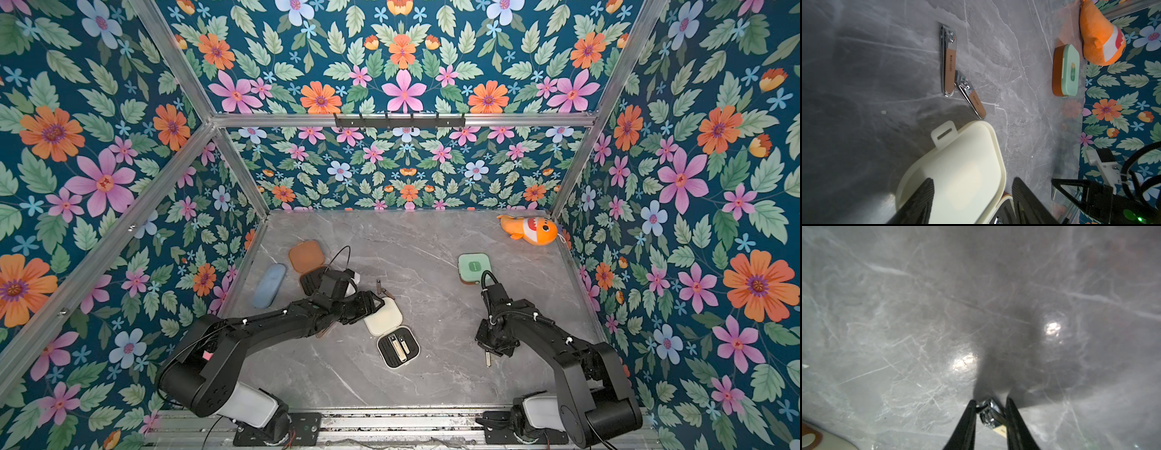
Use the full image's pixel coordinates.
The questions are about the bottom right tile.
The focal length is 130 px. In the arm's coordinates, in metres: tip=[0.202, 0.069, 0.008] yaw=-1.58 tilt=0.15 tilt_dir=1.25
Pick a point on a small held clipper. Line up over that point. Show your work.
Small held clipper: at (989, 414)
Spot straight below the gripper: (985, 407)
Offset right in the image ≈ 0.003 m
Offset up in the image ≈ -0.004 m
Image right, in the arm's axes = (cos(yaw), sin(yaw)) = (cos(-1.58), sin(-1.58)) = (-0.009, -1.000)
Image up, in the arm's axes = (-sin(yaw), cos(yaw)) = (1.000, -0.009)
Move = offset right × image right + offset up × image up = 0.003 × (-0.009, -1.000) + (-0.004) × (1.000, -0.009) = (-0.004, -0.003) m
Target = tip + move = (0.202, 0.069) + (-0.004, -0.003) = (0.198, 0.066) m
Length of the move = √((-0.004)² + (-0.003)²) = 0.005 m
Lined up to begin with (within 0.02 m)? 0.005 < 0.02, so yes
